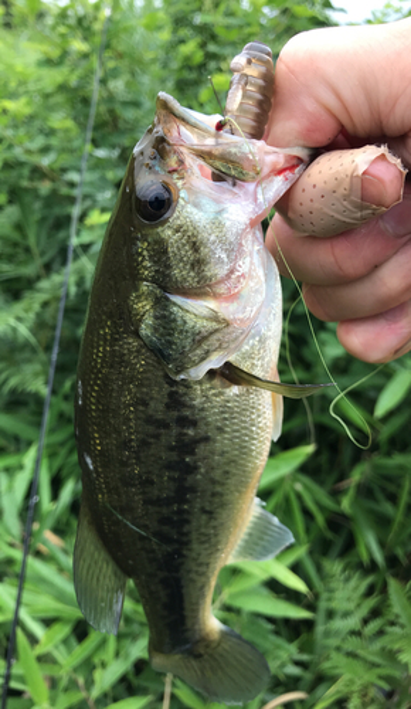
gripper opening for the soft plastic worm lure seen at (250,91) = 1.3 centimetres
the soft plastic worm lure seen at (250,91) depth from viewpoint = 18.1 centimetres
range to the largemouth bass seen at (180,396) = 20.9 centimetres
